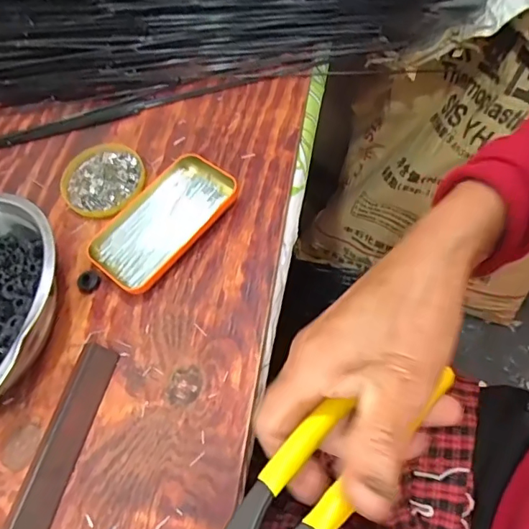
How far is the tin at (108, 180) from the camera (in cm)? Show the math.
Opposite edges: (60, 180), (145, 179)
Real size ≈ 8.6 cm
Size in pixels = √((145 - 60)² + (180 - 179)²) = 85 px
Focal length ≈ 500 px
Distance from the camera = focal length · real size / size in pixels = 500 · 8.6 / 85 = 50.6 cm
